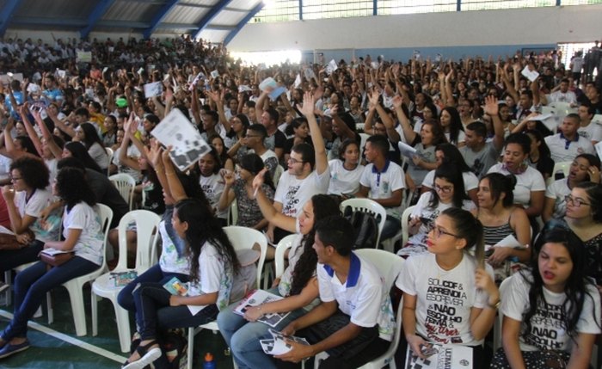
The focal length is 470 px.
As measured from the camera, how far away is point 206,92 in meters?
7.00

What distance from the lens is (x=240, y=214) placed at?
3.76 metres

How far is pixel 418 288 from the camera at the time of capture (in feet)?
7.34

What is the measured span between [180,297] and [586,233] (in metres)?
2.31

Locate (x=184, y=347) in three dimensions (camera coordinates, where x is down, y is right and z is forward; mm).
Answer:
(932, -665, 2699)

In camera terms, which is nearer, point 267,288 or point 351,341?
point 351,341

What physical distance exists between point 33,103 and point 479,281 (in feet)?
20.5

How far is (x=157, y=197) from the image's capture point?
151 inches

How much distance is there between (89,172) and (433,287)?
9.74 feet

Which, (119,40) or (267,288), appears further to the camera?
(119,40)

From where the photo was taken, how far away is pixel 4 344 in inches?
118

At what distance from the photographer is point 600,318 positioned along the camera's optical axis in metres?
1.96

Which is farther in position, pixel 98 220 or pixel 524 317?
pixel 98 220

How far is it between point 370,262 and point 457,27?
69.0 feet

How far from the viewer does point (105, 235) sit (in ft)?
11.2

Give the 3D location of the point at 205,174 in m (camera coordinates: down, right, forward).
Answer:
(-0.09, -0.80, 4.00)

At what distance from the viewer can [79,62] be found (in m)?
14.6

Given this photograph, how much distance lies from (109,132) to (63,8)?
44.8 ft

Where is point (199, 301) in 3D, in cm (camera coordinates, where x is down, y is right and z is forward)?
(64, -55, 258)

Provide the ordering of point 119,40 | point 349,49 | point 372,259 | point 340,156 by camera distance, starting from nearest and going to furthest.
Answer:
point 372,259, point 340,156, point 119,40, point 349,49

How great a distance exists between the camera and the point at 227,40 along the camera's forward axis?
27250mm

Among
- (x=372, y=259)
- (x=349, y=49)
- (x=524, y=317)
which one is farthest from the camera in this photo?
(x=349, y=49)

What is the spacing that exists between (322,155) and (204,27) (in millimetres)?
23225
